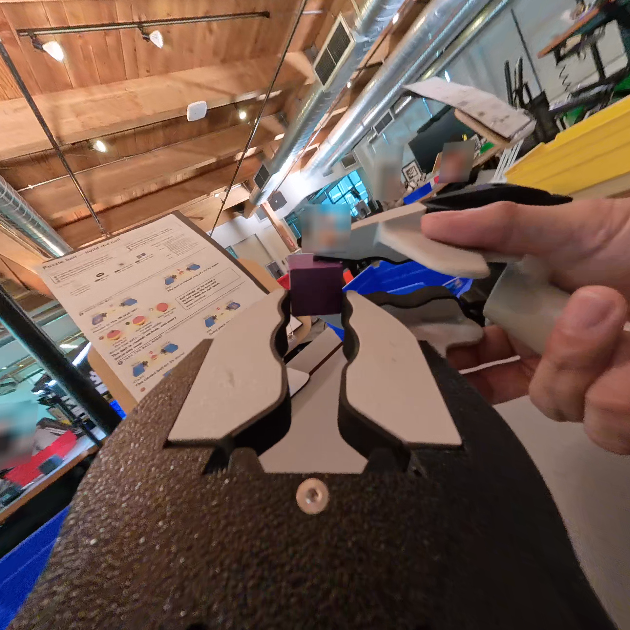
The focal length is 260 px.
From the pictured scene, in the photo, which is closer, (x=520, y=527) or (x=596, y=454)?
(x=520, y=527)

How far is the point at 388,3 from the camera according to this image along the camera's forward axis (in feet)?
9.048

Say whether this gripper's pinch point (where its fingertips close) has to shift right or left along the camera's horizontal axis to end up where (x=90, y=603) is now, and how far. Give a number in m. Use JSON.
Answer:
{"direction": "left", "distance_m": 0.032}

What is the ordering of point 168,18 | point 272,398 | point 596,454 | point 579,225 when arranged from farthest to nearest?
point 168,18 > point 596,454 > point 579,225 > point 272,398

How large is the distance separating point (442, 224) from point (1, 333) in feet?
25.117

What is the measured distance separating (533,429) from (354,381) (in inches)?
8.73

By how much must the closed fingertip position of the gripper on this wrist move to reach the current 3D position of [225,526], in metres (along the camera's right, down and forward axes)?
(-0.015, 0.047, -0.098)

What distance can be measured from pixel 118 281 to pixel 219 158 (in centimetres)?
495.1

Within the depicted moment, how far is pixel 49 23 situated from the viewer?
2.067 m

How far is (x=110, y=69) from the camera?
2.631 meters

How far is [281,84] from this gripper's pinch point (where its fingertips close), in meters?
4.926

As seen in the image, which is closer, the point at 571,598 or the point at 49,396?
the point at 571,598

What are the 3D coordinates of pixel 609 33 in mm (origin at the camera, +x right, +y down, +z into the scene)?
(3508, -3351, 3152)

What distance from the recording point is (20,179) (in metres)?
3.123

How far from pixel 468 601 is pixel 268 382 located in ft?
0.187

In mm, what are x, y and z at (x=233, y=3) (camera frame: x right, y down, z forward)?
(-846, -3244, 2752)

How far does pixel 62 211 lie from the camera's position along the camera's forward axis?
3.459 m

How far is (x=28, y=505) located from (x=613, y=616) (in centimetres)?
202.3

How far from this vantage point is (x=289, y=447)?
0.379 m

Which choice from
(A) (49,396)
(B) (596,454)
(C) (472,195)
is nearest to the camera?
(C) (472,195)

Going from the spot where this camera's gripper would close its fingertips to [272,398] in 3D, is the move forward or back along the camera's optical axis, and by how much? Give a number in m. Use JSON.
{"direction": "back", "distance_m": 0.071}

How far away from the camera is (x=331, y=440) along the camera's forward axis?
0.340 meters

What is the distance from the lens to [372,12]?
2.831 metres

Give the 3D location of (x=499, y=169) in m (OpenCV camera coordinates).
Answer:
(0.699, -0.550, 1.001)

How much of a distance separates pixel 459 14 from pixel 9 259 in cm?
766.5

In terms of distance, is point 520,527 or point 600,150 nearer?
point 520,527

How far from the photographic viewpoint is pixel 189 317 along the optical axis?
484mm
